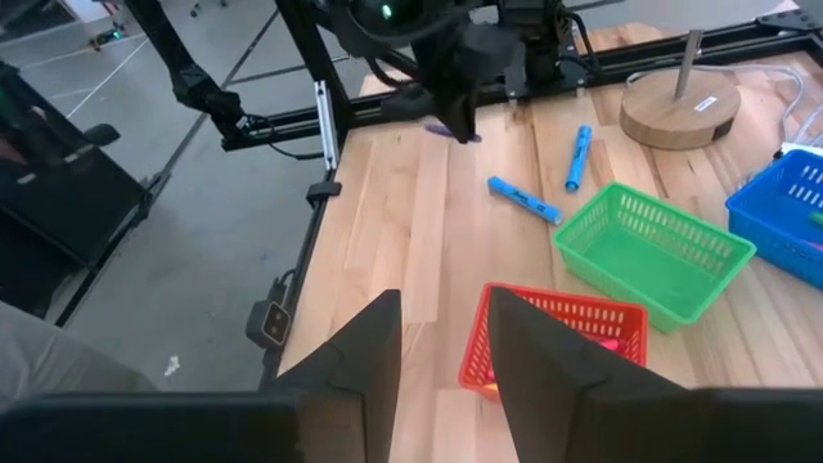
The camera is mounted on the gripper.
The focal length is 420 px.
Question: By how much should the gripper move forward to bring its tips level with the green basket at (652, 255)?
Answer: 33.3 cm

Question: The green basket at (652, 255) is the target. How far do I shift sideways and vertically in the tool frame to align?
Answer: right by 26.5 cm, down by 13.1 cm

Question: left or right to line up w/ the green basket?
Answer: right

